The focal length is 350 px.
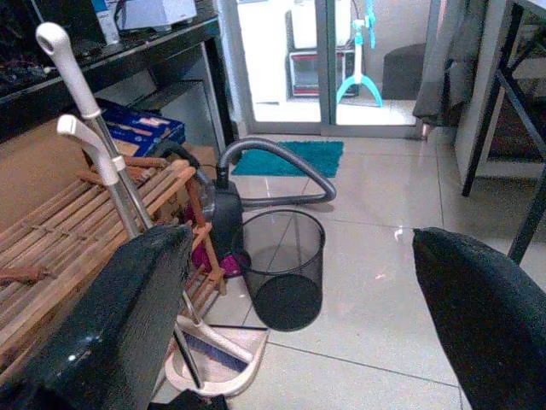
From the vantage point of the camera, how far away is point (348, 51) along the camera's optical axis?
1618 millimetres

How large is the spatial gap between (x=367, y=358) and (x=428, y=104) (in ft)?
3.40

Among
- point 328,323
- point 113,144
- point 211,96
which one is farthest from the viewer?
point 211,96

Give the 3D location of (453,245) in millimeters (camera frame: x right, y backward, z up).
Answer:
(44, -85, -10)

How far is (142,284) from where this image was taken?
6.8 centimetres

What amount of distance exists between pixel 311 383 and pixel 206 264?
0.44 meters

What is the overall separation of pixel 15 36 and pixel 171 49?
1.542 ft

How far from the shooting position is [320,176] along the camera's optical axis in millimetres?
1160

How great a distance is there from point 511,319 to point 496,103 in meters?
1.31

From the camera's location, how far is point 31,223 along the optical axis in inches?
29.36

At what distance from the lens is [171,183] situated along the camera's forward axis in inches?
31.89

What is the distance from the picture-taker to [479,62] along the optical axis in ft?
4.04

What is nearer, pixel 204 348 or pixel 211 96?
pixel 204 348

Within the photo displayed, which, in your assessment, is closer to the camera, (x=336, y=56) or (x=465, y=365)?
(x=465, y=365)

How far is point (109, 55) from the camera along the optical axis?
3.095 feet

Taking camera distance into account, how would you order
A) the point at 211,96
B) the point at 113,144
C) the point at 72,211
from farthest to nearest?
1. the point at 211,96
2. the point at 72,211
3. the point at 113,144

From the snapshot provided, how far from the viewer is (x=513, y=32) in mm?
970

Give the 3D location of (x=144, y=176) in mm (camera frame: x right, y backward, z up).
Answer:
(-304, -813, 64)

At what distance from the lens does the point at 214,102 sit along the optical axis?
1602mm

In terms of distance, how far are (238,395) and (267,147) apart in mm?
667

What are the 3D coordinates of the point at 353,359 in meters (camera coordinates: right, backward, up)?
(0.196, -0.874, -0.389)

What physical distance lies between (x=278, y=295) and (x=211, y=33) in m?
1.03
